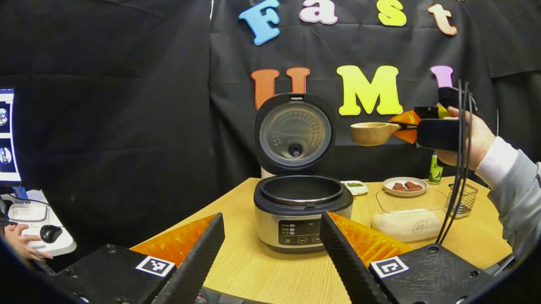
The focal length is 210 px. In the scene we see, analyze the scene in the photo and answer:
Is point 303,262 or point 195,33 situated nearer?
point 303,262

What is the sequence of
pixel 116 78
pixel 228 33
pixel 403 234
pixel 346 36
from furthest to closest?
1. pixel 228 33
2. pixel 346 36
3. pixel 116 78
4. pixel 403 234

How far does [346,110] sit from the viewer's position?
1002 millimetres

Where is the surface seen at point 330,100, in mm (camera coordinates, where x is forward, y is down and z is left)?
(1015, -303, -314)

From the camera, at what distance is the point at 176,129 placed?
978mm

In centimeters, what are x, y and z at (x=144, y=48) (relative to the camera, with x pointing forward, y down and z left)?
(74.3, -53.9, 62.4)

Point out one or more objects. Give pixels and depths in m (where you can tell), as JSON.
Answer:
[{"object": "wire holder", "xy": [466, 197]}, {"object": "rice cooker", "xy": [303, 212], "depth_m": 0.381}, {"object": "tabletop", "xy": [268, 274], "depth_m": 0.355}]

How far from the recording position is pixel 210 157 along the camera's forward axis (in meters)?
1.18

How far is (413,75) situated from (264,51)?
877 mm

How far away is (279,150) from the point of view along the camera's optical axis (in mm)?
570

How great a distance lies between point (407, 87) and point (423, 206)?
73.1 centimetres

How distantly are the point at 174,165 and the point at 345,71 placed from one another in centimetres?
106.1

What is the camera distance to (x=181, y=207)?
1.02 m

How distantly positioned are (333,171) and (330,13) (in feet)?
3.43

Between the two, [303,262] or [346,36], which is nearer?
[303,262]

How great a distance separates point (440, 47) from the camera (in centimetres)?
75.6

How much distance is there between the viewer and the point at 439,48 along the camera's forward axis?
0.76 metres

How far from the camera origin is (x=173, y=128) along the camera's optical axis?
961 millimetres
